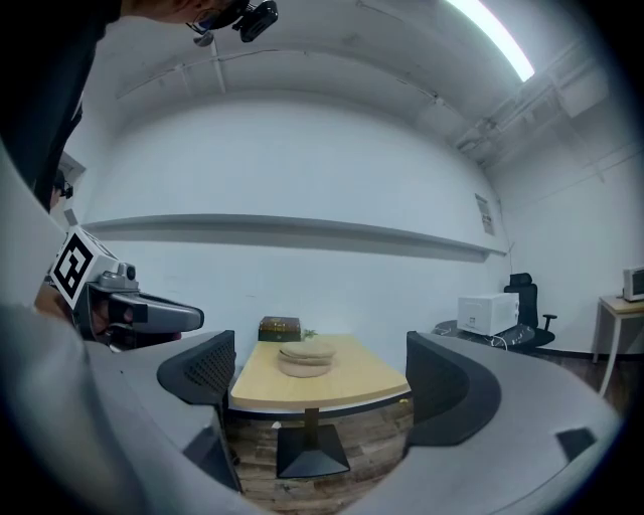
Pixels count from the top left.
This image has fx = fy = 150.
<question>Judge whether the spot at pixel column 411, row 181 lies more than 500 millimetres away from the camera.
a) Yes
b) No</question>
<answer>a</answer>
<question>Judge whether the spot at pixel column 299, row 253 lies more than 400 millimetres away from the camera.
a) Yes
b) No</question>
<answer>a</answer>
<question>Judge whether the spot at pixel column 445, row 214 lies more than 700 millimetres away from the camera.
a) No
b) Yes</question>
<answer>b</answer>
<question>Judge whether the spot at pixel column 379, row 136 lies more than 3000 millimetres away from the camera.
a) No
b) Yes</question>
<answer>a</answer>
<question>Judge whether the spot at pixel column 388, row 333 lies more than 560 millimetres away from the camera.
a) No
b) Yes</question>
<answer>b</answer>
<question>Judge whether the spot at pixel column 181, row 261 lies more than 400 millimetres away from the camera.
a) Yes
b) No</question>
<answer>a</answer>
